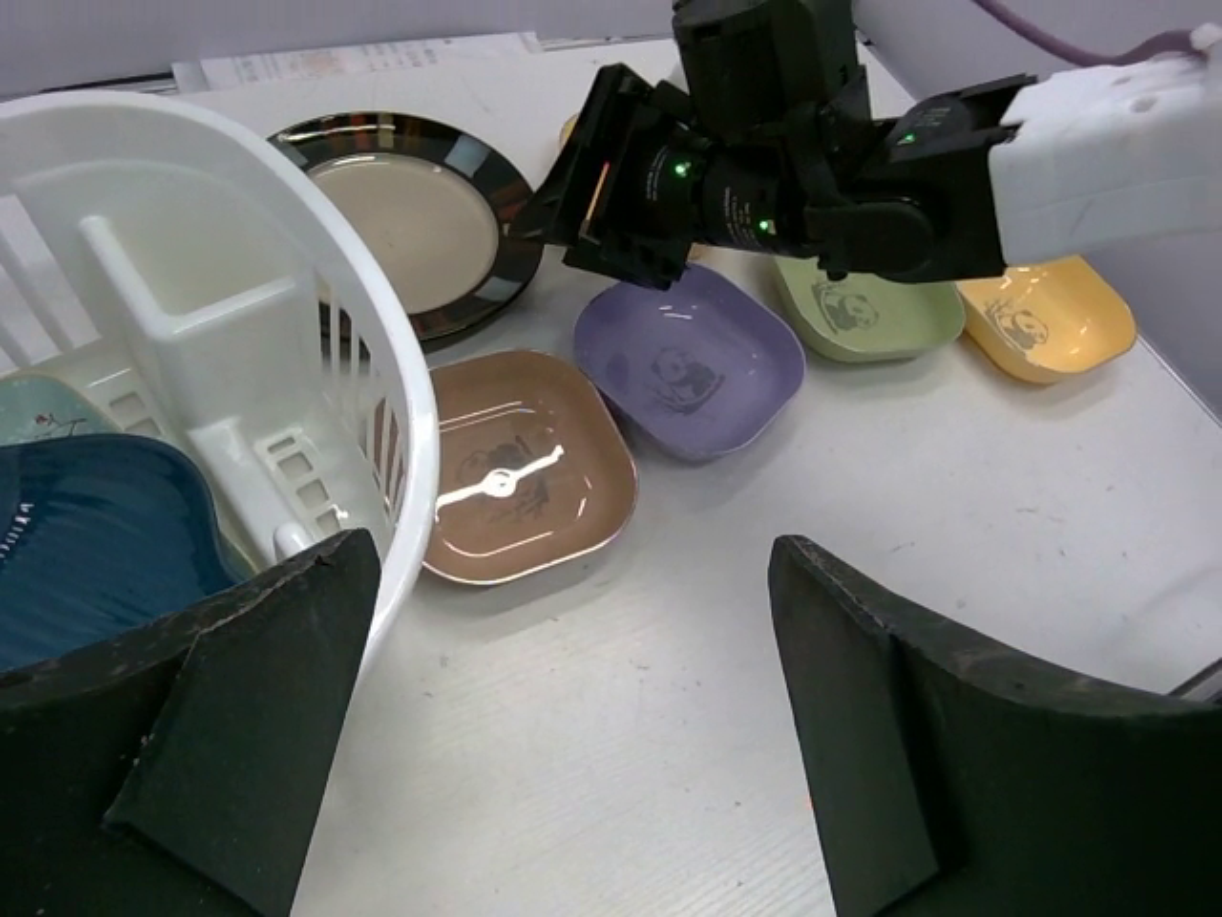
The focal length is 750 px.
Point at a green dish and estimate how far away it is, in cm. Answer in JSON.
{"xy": [863, 316], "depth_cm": 59.3}
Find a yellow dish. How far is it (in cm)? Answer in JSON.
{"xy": [1051, 323], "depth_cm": 62.9}
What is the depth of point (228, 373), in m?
0.394
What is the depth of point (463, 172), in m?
0.569
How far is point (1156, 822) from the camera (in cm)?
5.0
